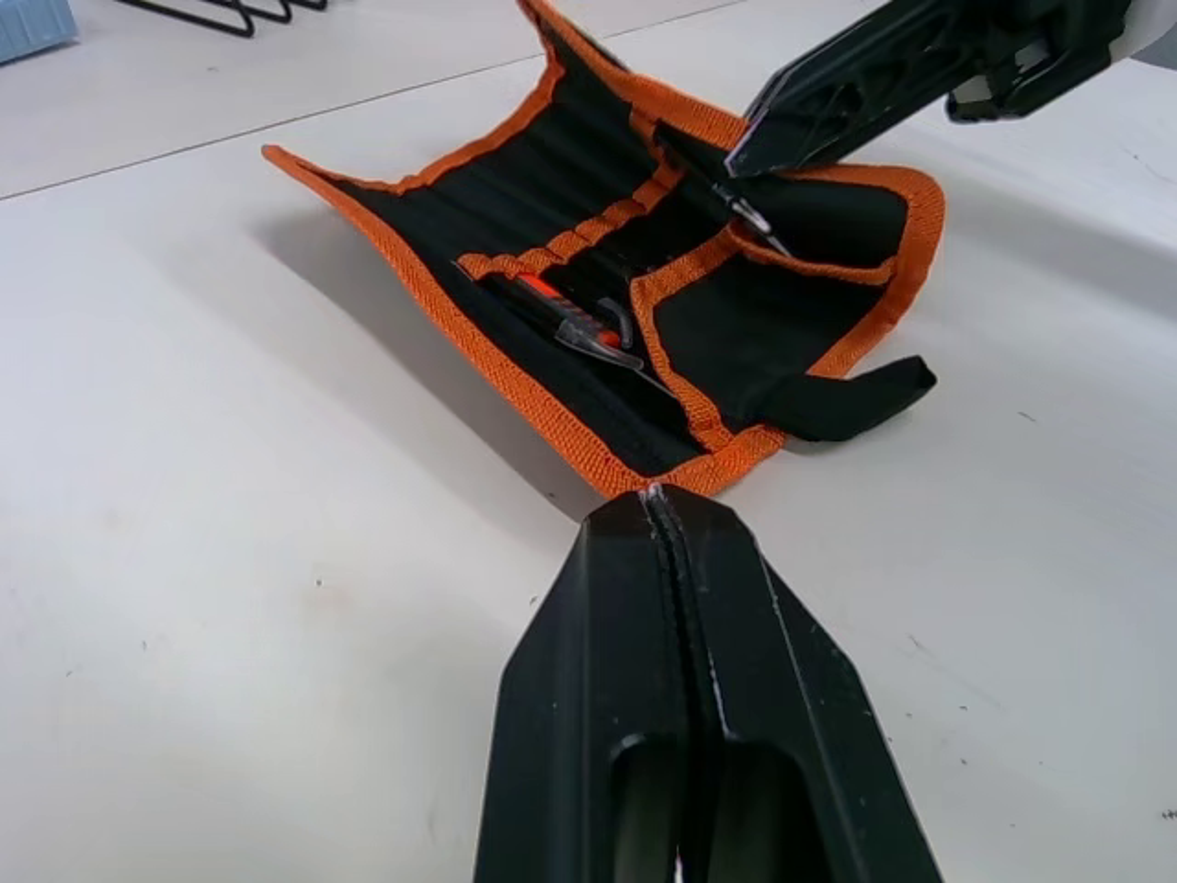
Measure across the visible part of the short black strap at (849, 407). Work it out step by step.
Actual size: about 1.6 cm
Edge pixels: (845, 379), (854, 437)
Apparent size = sqrt((854 - 845)^2 + (437 - 379)^2) = 59 px
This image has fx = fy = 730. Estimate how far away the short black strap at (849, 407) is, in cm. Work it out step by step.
Depth = focal length * actual size / apparent size = 730 * 1.6 / 59 = 19.8 cm
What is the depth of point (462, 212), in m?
0.241
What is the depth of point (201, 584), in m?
0.144
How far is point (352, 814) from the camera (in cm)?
11.9
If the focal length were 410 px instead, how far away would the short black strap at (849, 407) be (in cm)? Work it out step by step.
Depth = focal length * actual size / apparent size = 410 * 1.6 / 59 = 11.1 cm
